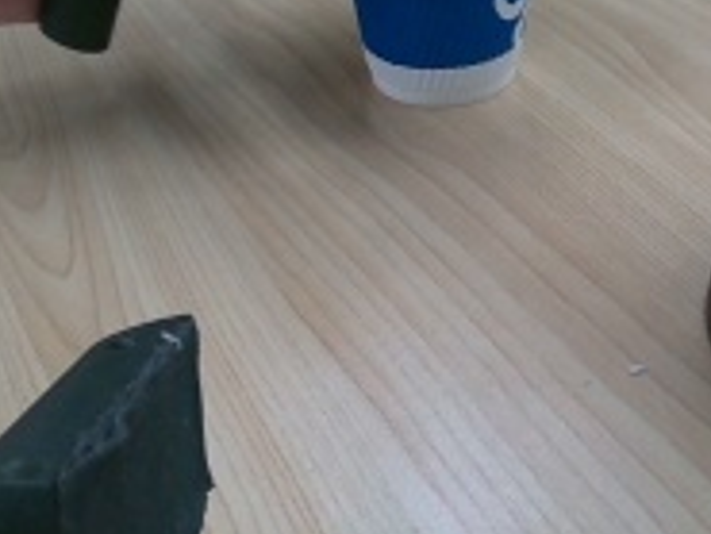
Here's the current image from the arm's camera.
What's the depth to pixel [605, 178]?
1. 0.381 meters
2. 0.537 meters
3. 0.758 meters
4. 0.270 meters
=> 4. 0.270 meters
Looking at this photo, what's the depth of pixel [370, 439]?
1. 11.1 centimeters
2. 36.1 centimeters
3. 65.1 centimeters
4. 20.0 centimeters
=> 4. 20.0 centimeters
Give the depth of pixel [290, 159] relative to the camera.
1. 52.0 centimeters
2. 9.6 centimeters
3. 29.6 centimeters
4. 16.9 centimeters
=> 3. 29.6 centimeters
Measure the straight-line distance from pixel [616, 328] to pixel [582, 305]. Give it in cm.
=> 1.2 centimeters
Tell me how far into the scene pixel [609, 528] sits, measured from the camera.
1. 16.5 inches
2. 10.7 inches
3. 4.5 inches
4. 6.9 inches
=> 4. 6.9 inches
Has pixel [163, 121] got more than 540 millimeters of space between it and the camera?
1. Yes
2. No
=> 2. No
